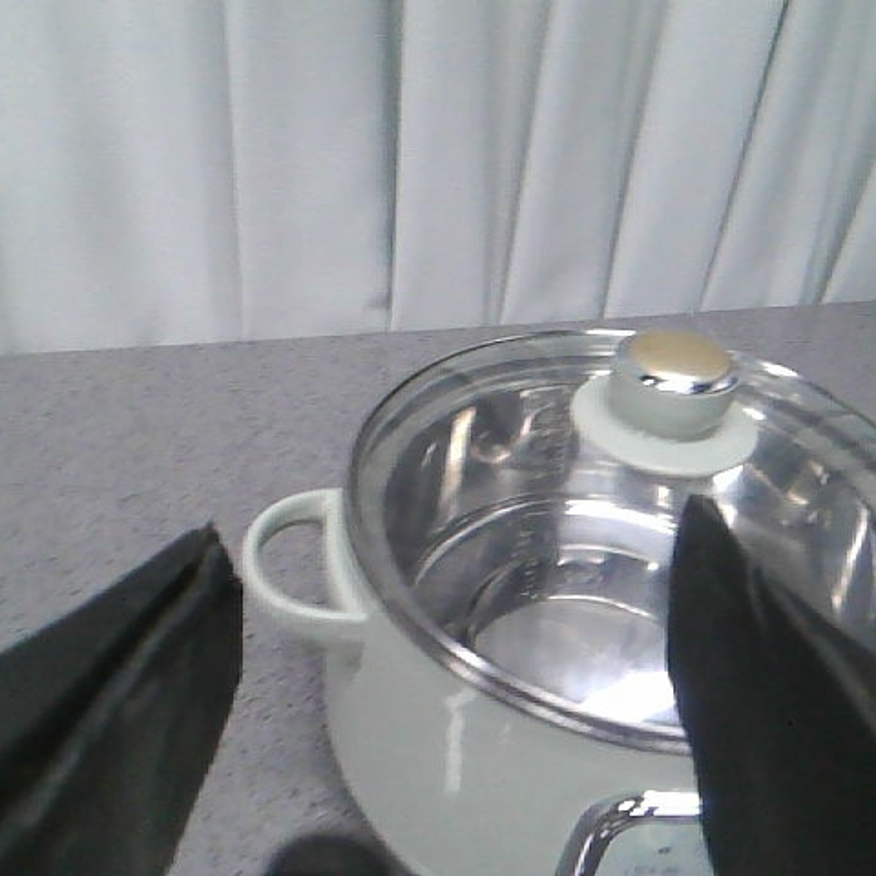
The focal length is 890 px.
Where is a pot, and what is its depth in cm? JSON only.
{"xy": [499, 530], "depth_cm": 42.4}
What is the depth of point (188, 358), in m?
0.68
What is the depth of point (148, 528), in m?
0.51
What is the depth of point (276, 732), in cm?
40.4
